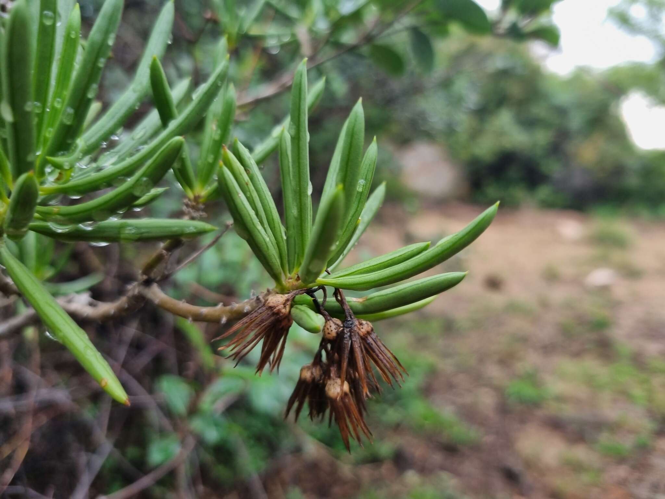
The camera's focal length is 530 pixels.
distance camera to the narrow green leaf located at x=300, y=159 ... 7.3 in
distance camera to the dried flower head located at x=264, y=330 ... 7.1 in
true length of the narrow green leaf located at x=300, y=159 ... 2.8 in
